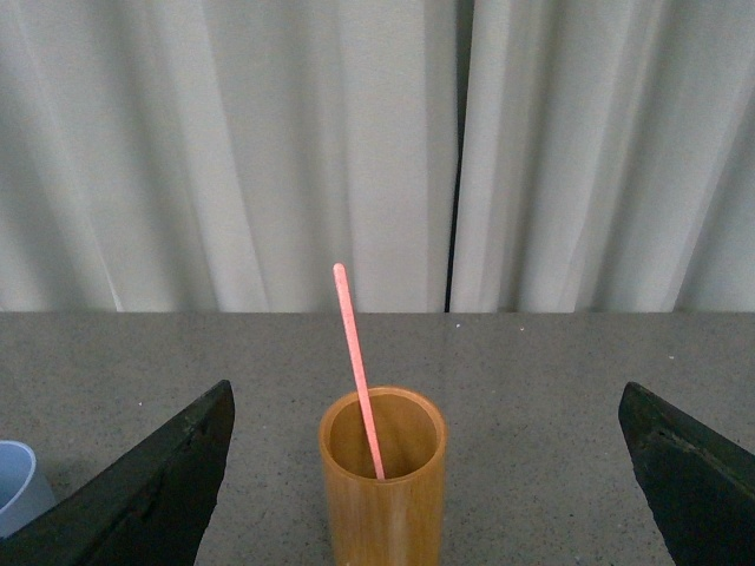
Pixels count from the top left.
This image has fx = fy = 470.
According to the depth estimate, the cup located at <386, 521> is 27.1 centimetres from the camera.
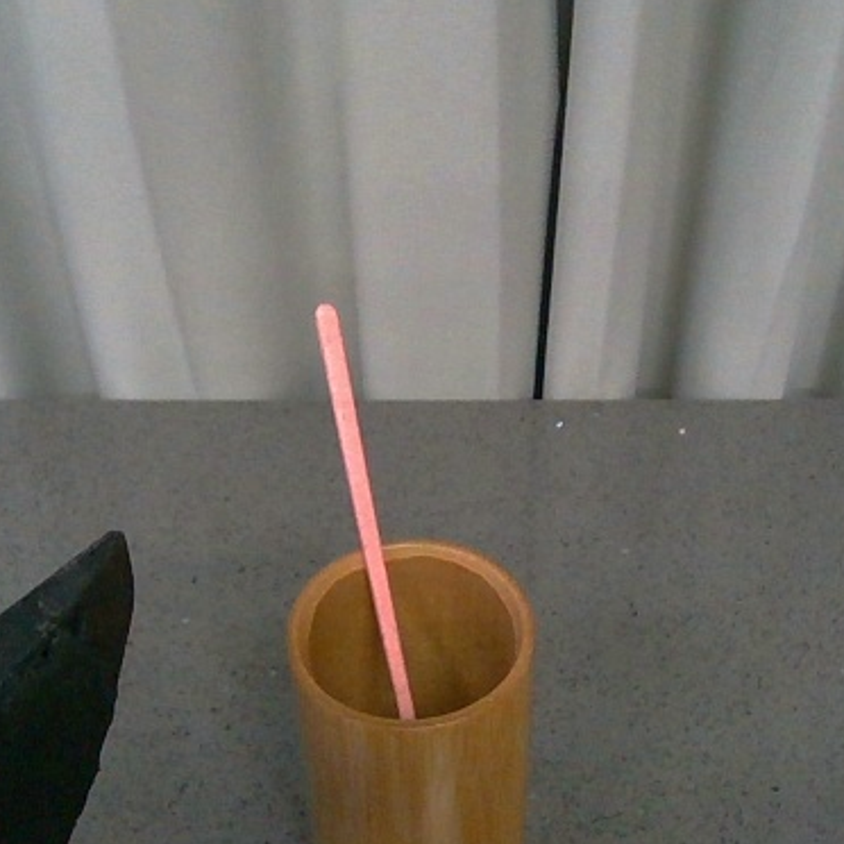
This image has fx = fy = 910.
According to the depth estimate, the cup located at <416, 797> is 26.9 centimetres from the camera.
